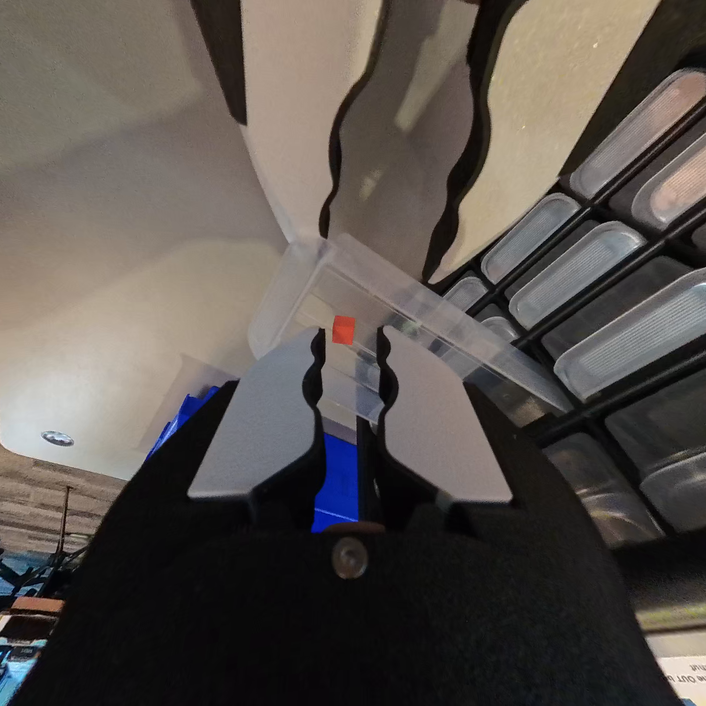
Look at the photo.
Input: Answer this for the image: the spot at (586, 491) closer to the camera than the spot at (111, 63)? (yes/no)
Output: Yes.
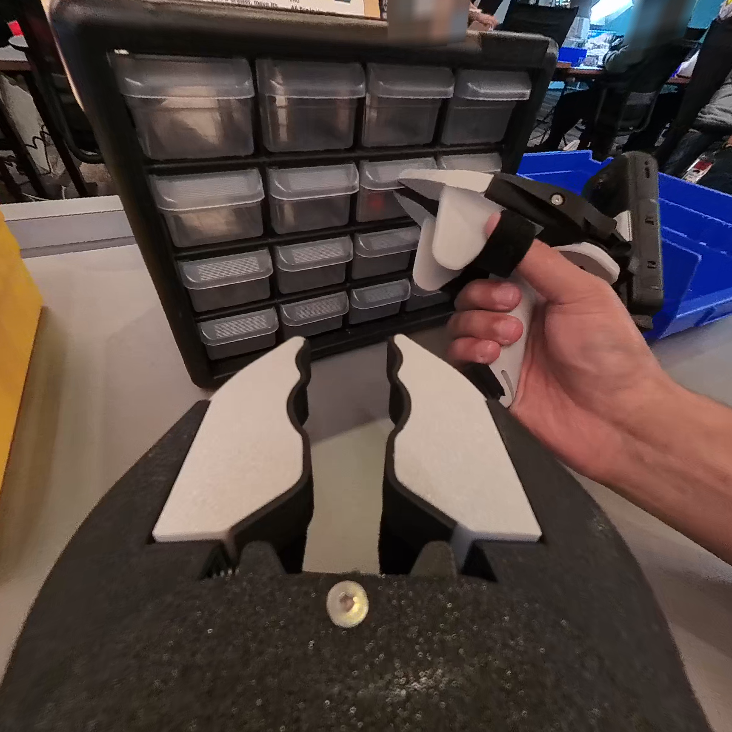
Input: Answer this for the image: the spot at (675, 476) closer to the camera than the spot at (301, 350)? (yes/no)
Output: No.
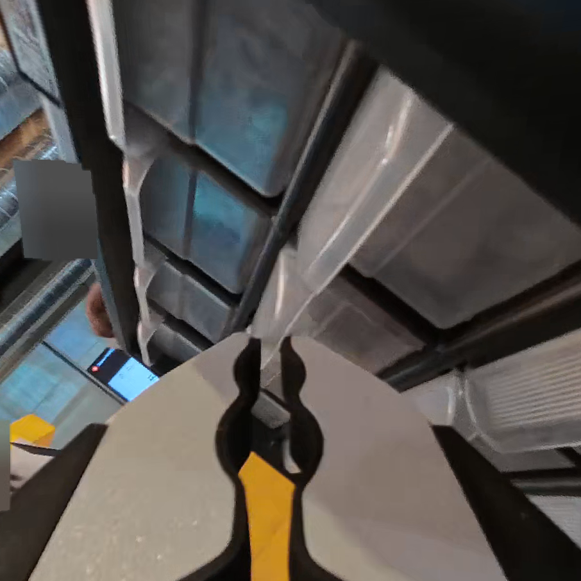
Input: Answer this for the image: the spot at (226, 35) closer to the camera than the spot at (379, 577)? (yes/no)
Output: No.
